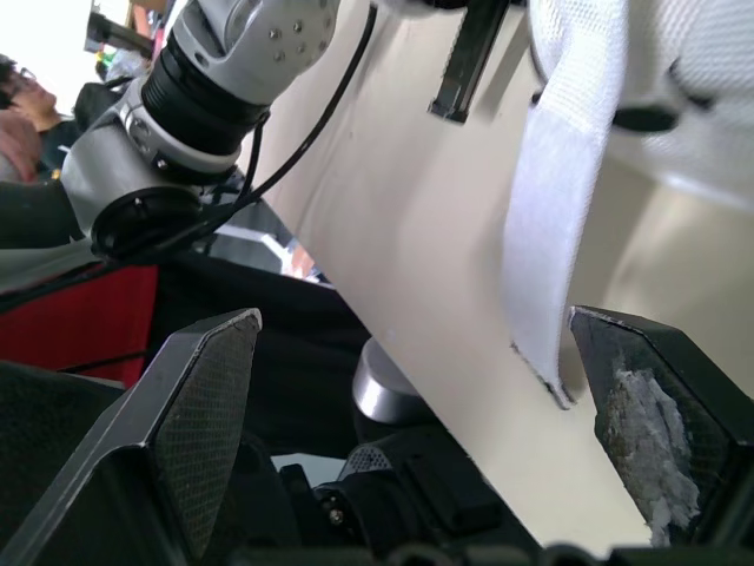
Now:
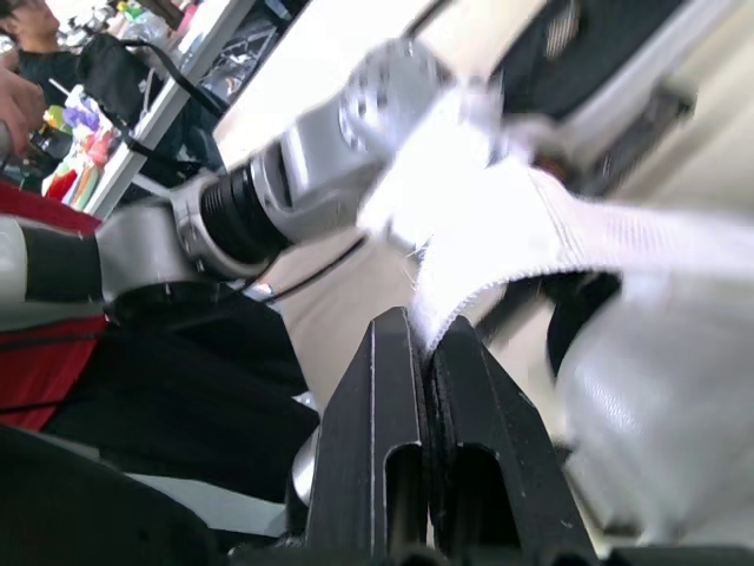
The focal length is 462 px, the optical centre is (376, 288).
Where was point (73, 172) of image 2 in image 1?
hidden
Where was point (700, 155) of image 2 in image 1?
out of view
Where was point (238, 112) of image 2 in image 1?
hidden
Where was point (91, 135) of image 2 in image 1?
hidden
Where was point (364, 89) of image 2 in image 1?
out of view
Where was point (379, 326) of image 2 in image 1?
on the gripper
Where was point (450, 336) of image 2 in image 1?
on the gripper
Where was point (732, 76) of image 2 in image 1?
out of view
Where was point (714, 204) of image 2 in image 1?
out of view
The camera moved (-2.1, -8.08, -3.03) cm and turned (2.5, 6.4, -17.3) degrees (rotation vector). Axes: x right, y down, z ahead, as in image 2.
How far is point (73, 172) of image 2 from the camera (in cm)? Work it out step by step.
Same point in image 1: hidden, so can't triangulate
Depth ~ 129.2 cm
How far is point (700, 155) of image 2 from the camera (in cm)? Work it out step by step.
Same point in image 1: out of view, so can't triangulate
Depth ~ 19.0 cm
